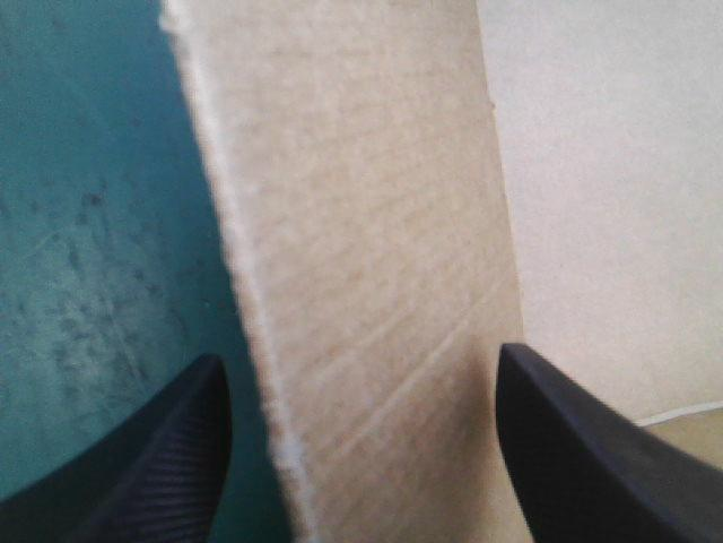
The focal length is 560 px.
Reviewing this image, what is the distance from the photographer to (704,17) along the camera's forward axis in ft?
0.549

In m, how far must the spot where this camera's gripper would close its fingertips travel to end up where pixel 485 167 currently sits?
0.075

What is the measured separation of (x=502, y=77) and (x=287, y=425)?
0.132 m

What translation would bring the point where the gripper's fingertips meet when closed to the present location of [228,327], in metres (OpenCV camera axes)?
(-0.044, -0.004, 0.064)

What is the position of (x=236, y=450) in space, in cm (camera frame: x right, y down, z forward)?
(-4.1, 7.0, 19.1)

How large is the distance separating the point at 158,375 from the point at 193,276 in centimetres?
3.6

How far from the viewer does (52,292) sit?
0.180 metres

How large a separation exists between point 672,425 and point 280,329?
17.3cm

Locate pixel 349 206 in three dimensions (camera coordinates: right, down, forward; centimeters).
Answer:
(-0.1, -0.6, 9.1)

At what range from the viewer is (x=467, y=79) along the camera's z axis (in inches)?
5.93

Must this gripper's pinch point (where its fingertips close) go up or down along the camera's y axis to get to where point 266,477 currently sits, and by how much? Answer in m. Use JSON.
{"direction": "down", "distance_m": 0.049}

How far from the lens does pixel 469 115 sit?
0.491 ft

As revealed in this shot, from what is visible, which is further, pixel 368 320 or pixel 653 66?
pixel 653 66

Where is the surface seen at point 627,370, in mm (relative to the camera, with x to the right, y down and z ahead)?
(90, 42, 188)

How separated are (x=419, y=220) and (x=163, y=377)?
4.56 inches

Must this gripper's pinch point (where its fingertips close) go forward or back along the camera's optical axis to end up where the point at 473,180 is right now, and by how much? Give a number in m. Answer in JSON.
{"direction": "forward", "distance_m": 0.029}

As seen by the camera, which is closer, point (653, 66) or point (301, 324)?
point (301, 324)

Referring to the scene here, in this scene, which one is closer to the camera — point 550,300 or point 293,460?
point 293,460

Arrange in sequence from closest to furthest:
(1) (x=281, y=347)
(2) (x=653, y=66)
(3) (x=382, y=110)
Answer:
(1) (x=281, y=347)
(3) (x=382, y=110)
(2) (x=653, y=66)

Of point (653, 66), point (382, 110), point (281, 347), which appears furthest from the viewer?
point (653, 66)

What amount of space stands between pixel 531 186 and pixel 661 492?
0.397 ft

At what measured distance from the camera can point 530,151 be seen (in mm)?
174

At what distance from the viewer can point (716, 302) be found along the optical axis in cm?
18.4

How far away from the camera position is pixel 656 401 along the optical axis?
19.0 cm

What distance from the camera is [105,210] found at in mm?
176

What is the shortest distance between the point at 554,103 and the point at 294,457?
13.8cm

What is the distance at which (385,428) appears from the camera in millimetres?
95
